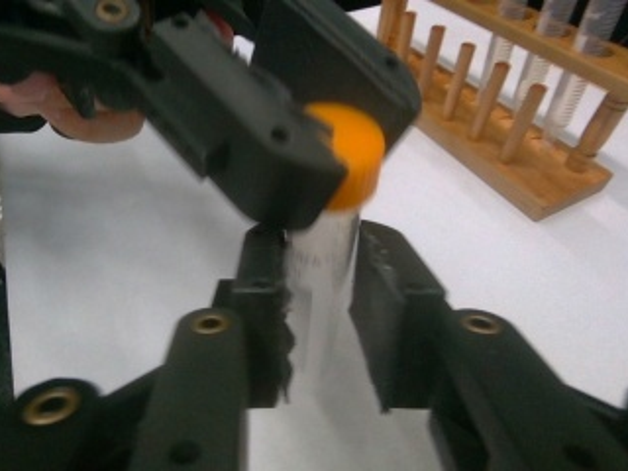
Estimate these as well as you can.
foreground pick, the surface at (124, 409) vs the surface at (132, 177): The surface at (124, 409).
closer to camera (the surface at (591, 126) vs the surface at (564, 346)): The surface at (564, 346).
farther from lens, the surface at (128, 422) or the surface at (110, 246): The surface at (110, 246).
